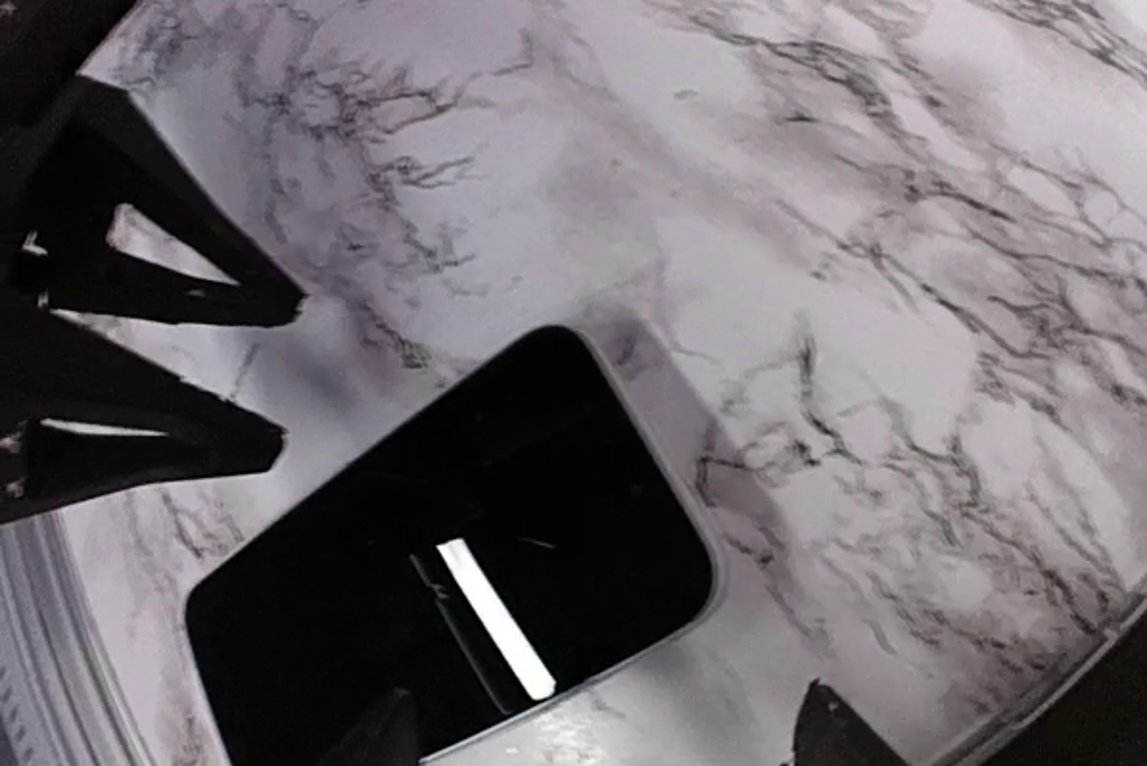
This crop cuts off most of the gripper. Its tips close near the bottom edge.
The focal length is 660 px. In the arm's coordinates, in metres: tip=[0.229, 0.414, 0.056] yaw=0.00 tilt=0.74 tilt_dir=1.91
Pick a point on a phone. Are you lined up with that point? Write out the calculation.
Phone: pixel (509, 548)
Spot straight below the gripper: (665, 676)
Error right in the picture ≈ -0.029 m
Error up in the picture ≈ 0.030 m
Picture right, in the arm's axes = (cos(yaw), sin(yaw)) = (cos(0.00), sin(0.00)) = (1.000, 0.000)
Picture up, in the arm's axes = (-sin(yaw), cos(yaw)) = (0.000, 1.000)
Move = error right × picture right + error up × picture up = -0.029 × (1.000, 0.000) + 0.030 × (0.000, 1.000) = (-0.029, 0.030) m
New position = tip + move = (0.229, 0.414) + (-0.029, 0.030) = (0.200, 0.444) m
Length of the move = √((-0.029)² + 0.030²) = 0.042 m
Lined up (within 0.02 m)? 0.042 ≥ 0.02, so no
